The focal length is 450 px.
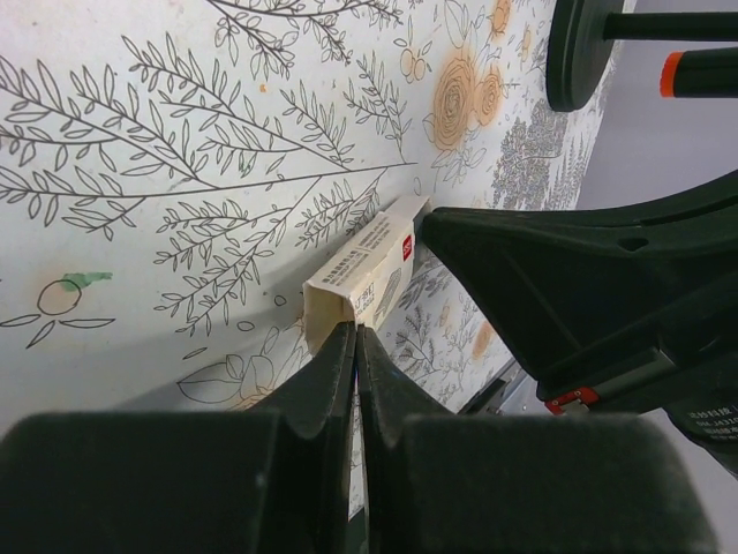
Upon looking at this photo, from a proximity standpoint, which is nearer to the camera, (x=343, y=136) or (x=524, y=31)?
(x=343, y=136)

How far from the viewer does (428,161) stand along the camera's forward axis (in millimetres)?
208

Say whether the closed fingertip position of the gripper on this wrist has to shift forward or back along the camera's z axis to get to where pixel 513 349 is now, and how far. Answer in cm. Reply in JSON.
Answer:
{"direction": "forward", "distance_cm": 4.2}

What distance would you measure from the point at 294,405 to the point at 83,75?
7.5cm

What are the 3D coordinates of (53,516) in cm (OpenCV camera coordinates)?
(-2.0, 1.5, 2.9)

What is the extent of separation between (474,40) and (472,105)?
3.0cm

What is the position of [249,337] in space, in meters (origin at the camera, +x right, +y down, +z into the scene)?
(-0.036, 0.018, 0.148)

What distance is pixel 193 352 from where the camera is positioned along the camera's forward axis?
130 mm

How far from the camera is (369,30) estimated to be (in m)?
0.148

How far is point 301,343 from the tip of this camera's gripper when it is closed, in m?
0.031

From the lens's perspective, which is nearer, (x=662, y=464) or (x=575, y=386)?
(x=662, y=464)

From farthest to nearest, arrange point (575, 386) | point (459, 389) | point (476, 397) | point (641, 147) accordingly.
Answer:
point (641, 147), point (476, 397), point (459, 389), point (575, 386)

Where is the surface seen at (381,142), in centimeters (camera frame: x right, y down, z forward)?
(0.8, -5.3, 17.3)

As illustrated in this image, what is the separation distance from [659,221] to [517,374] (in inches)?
16.09

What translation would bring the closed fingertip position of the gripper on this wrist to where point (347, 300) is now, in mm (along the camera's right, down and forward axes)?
(-2, -12, -8)

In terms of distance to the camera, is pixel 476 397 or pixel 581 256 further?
pixel 476 397

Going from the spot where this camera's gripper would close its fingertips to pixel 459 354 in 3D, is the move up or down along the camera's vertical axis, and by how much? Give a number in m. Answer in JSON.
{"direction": "down", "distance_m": 0.037}

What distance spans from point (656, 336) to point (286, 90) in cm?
14.4

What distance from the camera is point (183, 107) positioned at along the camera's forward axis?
4.14 inches

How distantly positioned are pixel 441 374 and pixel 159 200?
25.0cm

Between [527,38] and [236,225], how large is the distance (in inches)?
8.65

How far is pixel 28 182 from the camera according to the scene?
3.34 inches

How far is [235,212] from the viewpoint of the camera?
0.418 feet

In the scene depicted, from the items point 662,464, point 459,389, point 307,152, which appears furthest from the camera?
point 459,389

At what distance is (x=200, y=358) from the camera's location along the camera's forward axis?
0.133 m

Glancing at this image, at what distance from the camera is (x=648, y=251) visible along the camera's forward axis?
14.6 cm

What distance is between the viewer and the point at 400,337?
24.3 centimetres
